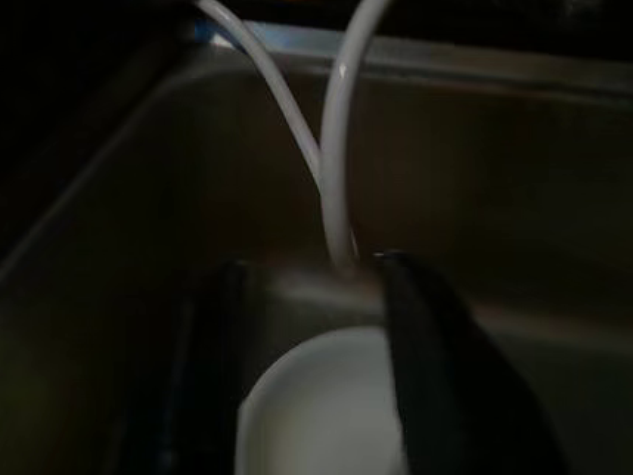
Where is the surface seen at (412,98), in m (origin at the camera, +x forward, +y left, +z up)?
(0.338, -0.054, 0.080)

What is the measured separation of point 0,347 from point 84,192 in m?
0.085

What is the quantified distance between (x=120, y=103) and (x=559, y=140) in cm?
24.6

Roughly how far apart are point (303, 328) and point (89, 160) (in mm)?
227

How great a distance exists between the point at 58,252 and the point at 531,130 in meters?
0.260

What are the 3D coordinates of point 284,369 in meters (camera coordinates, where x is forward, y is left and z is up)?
(0.391, 0.022, -0.084)

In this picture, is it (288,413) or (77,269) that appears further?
(288,413)

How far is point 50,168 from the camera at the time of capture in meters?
0.255

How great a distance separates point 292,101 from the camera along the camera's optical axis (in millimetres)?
321

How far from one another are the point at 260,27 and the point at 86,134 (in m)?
0.131

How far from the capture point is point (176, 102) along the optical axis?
1.121 ft

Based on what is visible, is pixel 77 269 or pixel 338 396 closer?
pixel 77 269

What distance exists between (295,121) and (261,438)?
0.651ft

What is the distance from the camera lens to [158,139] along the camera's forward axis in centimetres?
33.9

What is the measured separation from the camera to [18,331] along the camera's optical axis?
22.8 centimetres

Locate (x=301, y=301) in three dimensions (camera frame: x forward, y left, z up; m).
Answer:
(0.457, 0.012, -0.048)

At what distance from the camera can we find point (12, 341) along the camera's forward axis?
22.5 cm

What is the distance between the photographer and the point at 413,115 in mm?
345

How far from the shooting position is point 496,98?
33.1 centimetres

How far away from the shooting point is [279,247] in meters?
0.433
